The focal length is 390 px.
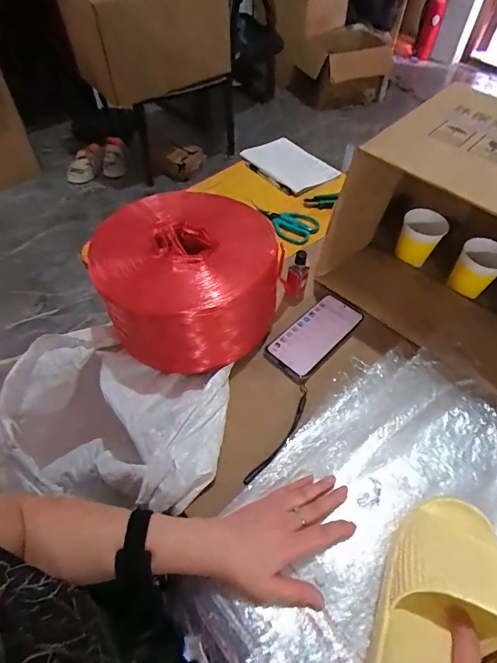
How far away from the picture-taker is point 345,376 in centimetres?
57.3

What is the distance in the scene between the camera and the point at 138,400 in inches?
21.38

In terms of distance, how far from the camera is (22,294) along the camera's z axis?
1597 millimetres

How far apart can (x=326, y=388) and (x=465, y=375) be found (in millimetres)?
200

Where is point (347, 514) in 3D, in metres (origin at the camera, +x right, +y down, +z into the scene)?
(0.117, 0.216, 0.463)

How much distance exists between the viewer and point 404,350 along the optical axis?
0.575 m

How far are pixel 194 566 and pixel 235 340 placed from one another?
0.266 meters

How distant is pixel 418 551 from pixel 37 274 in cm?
169.9

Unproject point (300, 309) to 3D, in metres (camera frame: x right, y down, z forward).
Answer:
(0.090, -0.038, 0.683)

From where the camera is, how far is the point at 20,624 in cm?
23.1

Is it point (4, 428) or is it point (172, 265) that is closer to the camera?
point (172, 265)

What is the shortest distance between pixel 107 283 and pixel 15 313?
128.9 centimetres

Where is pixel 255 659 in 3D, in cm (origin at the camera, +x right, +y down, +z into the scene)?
(0.7, 31.8, 38.2)

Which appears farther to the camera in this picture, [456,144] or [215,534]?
[456,144]

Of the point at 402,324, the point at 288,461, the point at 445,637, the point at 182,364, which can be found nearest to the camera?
the point at 445,637

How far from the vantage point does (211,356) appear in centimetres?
53.9

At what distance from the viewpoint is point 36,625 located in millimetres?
237

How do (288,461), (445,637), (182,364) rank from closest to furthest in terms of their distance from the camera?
(445,637)
(288,461)
(182,364)

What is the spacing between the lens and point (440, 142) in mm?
506

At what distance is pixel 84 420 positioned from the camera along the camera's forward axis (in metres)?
0.667

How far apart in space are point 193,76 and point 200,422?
158.2cm

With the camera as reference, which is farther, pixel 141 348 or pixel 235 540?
pixel 141 348

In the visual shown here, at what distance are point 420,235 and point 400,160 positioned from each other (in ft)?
0.722
